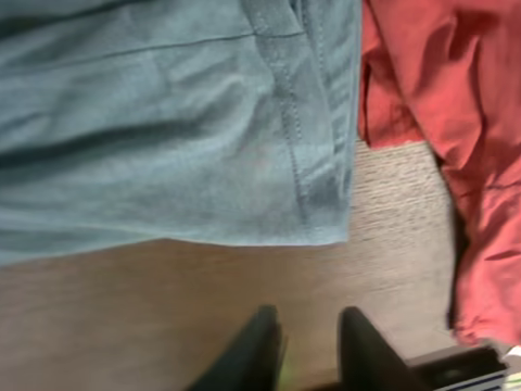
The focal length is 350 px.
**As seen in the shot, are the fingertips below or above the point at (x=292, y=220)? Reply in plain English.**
In the shot, the fingertips are below the point at (x=292, y=220).

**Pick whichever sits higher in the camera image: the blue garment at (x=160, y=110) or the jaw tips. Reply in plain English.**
The blue garment at (x=160, y=110) is higher in the camera image.

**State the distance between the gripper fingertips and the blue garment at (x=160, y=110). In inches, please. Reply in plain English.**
Estimated at 5 in.

